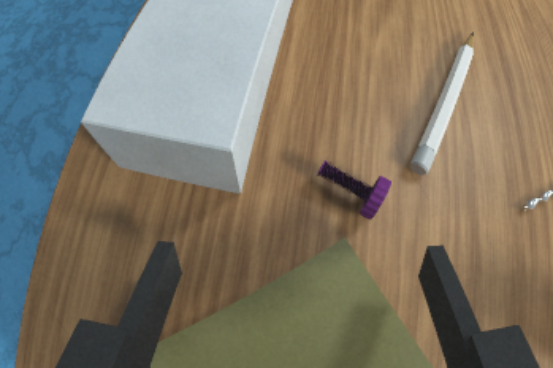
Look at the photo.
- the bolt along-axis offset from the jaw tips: 3.4 cm
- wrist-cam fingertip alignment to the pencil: 7.4 cm to the right, 3.2 cm up
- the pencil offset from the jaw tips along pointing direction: 7.5 cm
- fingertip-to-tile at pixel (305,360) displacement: 0.1 cm to the right, 4.0 cm down, 1.7 cm back
